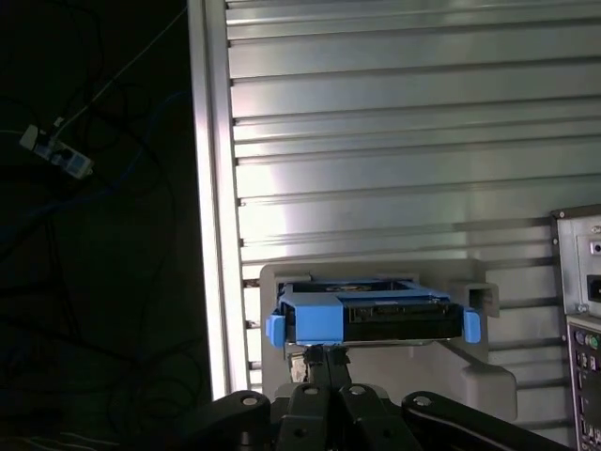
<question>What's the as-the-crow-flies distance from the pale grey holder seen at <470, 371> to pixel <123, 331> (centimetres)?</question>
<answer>About 114.0 centimetres, straight-line.</answer>
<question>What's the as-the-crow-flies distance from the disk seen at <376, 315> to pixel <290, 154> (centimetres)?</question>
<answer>About 20.4 centimetres, straight-line.</answer>
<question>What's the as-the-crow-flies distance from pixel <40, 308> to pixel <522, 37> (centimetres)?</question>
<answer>About 133.7 centimetres, straight-line.</answer>
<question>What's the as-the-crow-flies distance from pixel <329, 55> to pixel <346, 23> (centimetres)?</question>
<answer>About 3.8 centimetres, straight-line.</answer>
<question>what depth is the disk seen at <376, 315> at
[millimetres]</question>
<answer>205 millimetres, roughly.</answer>
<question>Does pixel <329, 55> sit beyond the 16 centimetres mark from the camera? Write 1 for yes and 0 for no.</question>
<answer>1</answer>
